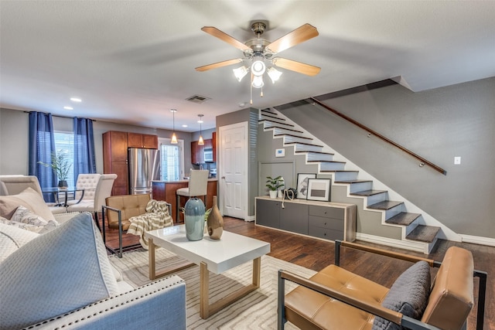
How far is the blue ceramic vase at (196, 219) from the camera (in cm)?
205.5
